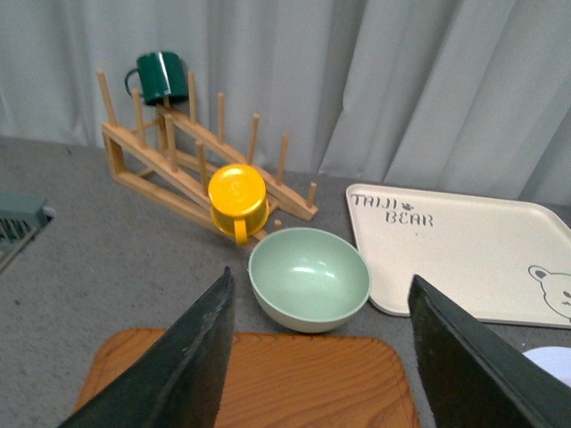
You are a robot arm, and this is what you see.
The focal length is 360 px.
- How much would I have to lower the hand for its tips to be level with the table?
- 25.9 centimetres
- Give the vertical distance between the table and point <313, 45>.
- 22.6 centimetres
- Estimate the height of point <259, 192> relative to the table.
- 10.6 centimetres
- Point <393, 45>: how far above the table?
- 24.3 centimetres
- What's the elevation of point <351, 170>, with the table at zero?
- 2.0 centimetres
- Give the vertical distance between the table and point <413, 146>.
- 9.1 centimetres
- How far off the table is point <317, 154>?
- 4.2 centimetres
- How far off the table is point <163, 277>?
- 0.0 centimetres
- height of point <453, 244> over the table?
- 0.0 centimetres
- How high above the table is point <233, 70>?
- 17.1 centimetres
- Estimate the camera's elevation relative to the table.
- 33.4 centimetres
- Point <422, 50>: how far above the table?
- 23.9 centimetres
